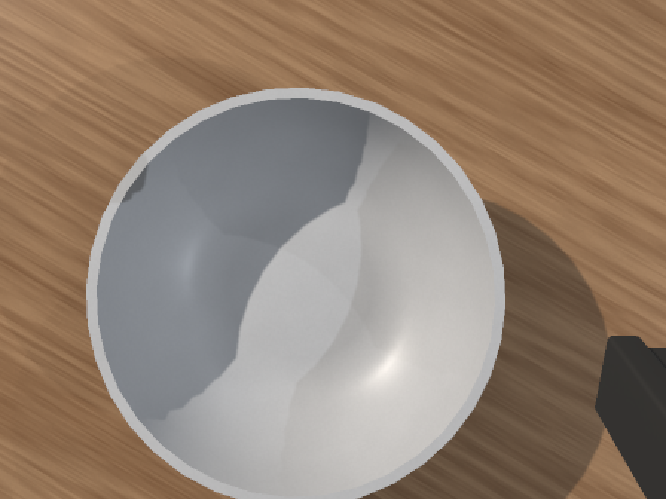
[INFO] real distance the point at (357, 484) to the bowl near (295, 297): 0.06 metres
[INFO] camera distance the point at (477, 6) minus the point at (357, 484): 0.03 metres
[INFO] the bowl near (295, 297) camera distance: 0.22 metres
[INFO] camera range to the point at (100, 140): 0.22 metres
[INFO] sensor-to-point at (559, 138) distance: 0.22 metres
[INFO] the point at (446, 395) depth estimate: 0.20 metres
